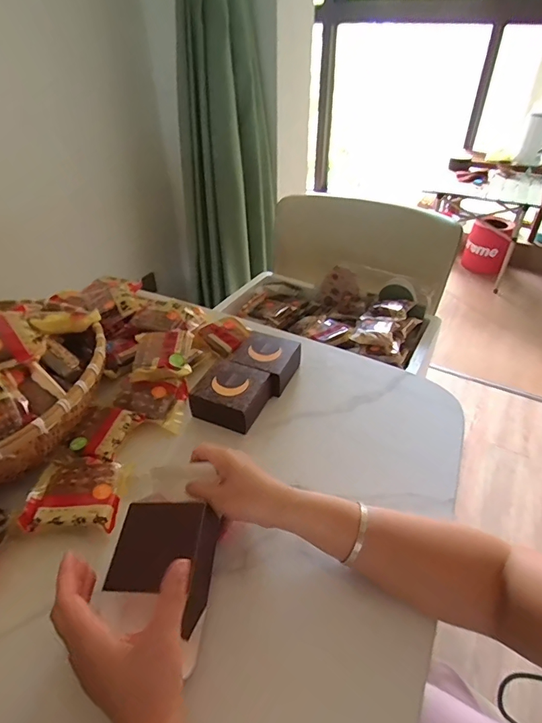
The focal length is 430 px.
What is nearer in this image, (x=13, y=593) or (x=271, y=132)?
(x=13, y=593)

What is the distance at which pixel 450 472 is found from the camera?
54.7cm

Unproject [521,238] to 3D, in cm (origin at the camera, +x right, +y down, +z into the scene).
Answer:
(124.6, -61.0, 215.8)

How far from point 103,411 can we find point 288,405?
25.5 centimetres

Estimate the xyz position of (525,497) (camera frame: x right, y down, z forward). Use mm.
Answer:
(773, 411, 1318)

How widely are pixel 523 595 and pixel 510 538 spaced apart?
40.42 inches

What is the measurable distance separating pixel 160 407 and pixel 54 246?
114.7 cm

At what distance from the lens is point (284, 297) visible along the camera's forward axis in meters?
1.037

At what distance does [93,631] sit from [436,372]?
5.052ft

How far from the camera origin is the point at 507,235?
198.2 centimetres

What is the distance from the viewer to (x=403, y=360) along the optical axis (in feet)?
2.816

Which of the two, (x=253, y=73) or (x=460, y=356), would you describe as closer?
(x=253, y=73)

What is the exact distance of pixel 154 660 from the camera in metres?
0.323

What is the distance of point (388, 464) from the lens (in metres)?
0.572

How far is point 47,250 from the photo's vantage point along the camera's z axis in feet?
4.757

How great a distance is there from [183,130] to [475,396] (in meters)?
1.353

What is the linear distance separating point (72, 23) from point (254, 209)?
73.5 cm

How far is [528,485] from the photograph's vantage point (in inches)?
52.80

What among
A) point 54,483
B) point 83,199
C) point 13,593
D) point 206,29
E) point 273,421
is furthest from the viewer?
point 83,199

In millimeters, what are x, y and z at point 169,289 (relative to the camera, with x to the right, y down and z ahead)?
(-418, -295, 1791)

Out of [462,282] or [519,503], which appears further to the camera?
[462,282]

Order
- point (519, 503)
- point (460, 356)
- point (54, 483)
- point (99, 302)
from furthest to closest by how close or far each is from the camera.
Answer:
point (460, 356)
point (519, 503)
point (99, 302)
point (54, 483)

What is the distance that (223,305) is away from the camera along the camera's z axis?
120.9 centimetres
